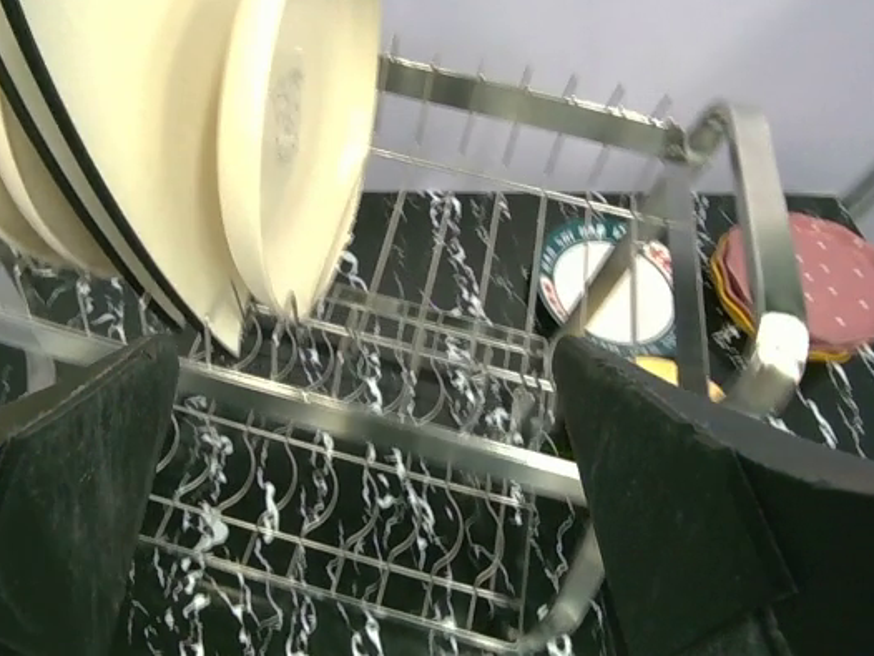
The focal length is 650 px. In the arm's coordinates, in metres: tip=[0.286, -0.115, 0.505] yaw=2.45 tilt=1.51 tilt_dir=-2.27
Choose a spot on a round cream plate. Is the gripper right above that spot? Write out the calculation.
Round cream plate: pixel (286, 125)
Spot straight below the gripper: (311, 635)
Offset right in the image ≈ -0.037 m
Offset up in the image ≈ 0.180 m
Image right, in the arm's axes = (cos(yaw), sin(yaw)) = (cos(2.45), sin(2.45)) = (-0.770, 0.638)
Image up, in the arm's axes = (-sin(yaw), cos(yaw)) = (-0.638, -0.770)
Move = offset right × image right + offset up × image up = -0.037 × (-0.770, 0.638) + 0.180 × (-0.638, -0.770) = (-0.086, -0.162) m
Target = tip + move = (0.286, -0.115) + (-0.086, -0.162) = (0.200, -0.277) m
Length of the move = √((-0.086)² + (-0.162)²) = 0.183 m
Lined up (within 0.02 m)? 0.183 ≥ 0.02, so no
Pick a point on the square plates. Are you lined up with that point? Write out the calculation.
Square plates: pixel (128, 9)
Spot straight below the gripper: (311, 635)
Offset right in the image ≈ -0.089 m
Offset up in the image ≈ 0.138 m
Image right, in the arm's axes = (cos(yaw), sin(yaw)) = (cos(2.45), sin(2.45)) = (-0.770, 0.638)
Image up, in the arm's axes = (-sin(yaw), cos(yaw)) = (-0.638, -0.770)
Move = offset right × image right + offset up × image up = -0.089 × (-0.770, 0.638) + 0.138 × (-0.638, -0.770) = (-0.020, -0.163) m
Target = tip + move = (0.286, -0.115) + (-0.020, -0.163) = (0.266, -0.278) m
Length of the move = √((-0.020)² + (-0.163)²) = 0.164 m
Lined up (within 0.02 m)? 0.164 ≥ 0.02, so no
